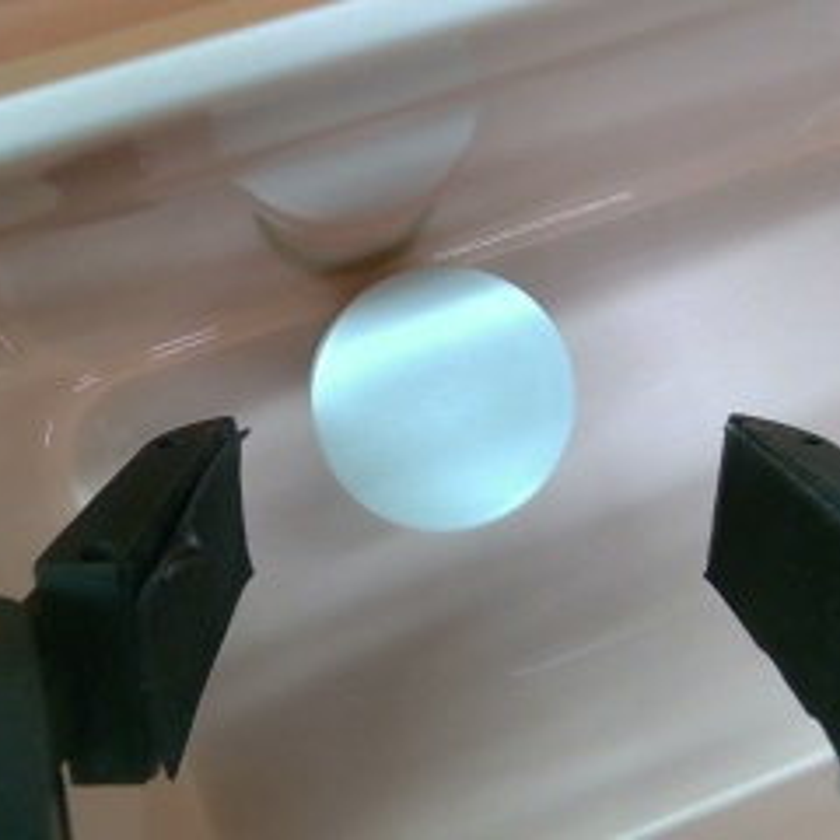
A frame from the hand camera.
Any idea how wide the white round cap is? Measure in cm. 3.9
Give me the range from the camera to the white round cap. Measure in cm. 11.3
